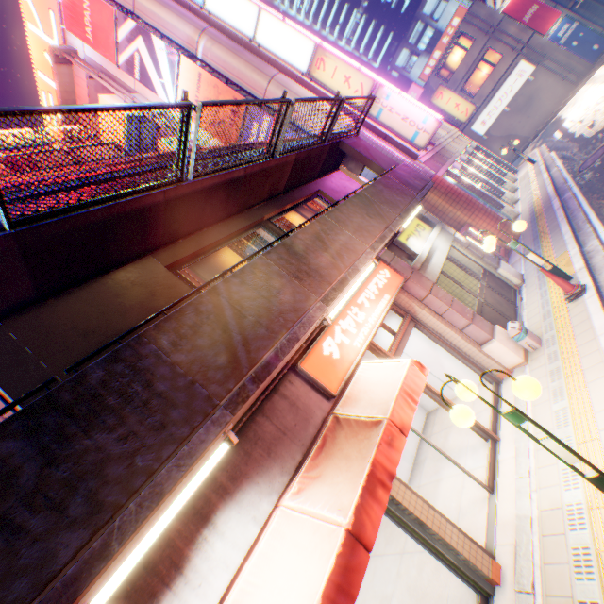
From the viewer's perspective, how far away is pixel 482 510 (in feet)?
17.2

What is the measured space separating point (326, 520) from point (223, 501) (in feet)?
3.67

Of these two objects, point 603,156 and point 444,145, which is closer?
point 603,156

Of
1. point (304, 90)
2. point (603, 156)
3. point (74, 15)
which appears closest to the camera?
point (603, 156)

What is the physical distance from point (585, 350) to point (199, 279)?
24.2 feet

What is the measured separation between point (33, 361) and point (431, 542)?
18.9ft

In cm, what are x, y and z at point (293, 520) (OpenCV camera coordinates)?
(-9, 231, 319)

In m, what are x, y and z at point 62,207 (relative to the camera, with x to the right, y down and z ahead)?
(-2.78, -1.10, 3.51)

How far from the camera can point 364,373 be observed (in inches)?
193

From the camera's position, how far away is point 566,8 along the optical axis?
110ft

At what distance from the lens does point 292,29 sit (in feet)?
47.4

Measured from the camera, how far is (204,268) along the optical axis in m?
6.44

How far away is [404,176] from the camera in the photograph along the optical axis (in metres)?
9.18

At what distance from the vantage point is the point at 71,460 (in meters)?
2.16

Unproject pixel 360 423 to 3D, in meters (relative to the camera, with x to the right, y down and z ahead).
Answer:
(0.77, 1.59, 3.96)

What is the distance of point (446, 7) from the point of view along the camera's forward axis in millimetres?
47469

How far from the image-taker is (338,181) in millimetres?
10383

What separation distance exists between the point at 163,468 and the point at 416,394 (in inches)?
131

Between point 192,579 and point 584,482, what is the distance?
16.4ft

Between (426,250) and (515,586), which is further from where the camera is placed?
(426,250)

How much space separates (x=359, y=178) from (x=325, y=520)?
34.2ft

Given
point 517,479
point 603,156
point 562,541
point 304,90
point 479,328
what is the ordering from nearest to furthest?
1. point 562,541
2. point 517,479
3. point 479,328
4. point 603,156
5. point 304,90

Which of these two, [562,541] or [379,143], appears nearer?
[562,541]
